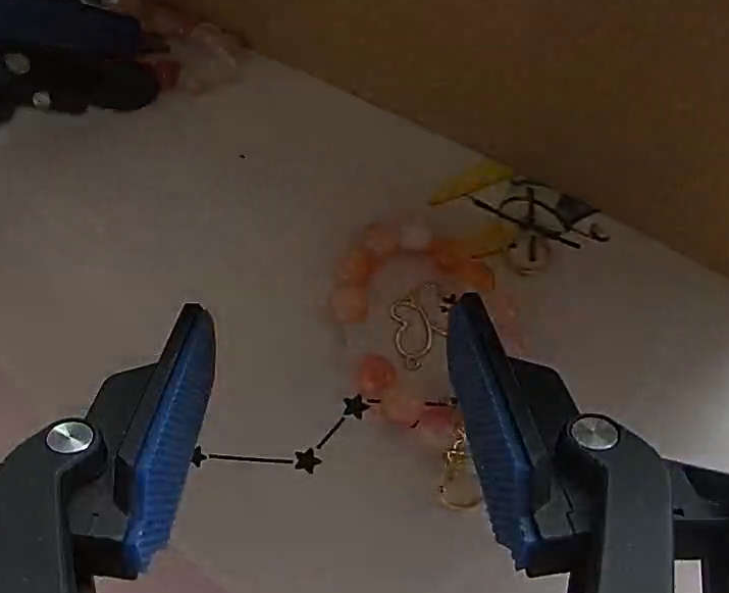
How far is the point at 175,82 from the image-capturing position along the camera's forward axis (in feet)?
0.595

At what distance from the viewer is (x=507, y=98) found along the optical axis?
14.9 cm

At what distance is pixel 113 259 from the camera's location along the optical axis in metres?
0.157

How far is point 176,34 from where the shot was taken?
186 mm

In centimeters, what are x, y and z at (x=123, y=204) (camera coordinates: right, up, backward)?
(-6.7, 2.4, -16.3)

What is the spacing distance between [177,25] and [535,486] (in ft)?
0.586

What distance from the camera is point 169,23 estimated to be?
0.187 m

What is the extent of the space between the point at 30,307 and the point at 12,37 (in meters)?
0.071

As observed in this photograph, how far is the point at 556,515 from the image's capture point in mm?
75

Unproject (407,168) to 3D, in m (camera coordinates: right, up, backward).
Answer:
(0.012, 0.035, -0.170)

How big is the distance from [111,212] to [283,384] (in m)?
0.069

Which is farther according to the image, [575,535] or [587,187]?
[587,187]

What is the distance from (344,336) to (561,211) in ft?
0.225

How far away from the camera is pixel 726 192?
134 millimetres

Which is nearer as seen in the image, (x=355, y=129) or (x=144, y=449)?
(x=144, y=449)

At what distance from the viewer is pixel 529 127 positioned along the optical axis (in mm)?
154

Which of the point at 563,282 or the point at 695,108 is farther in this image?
the point at 563,282
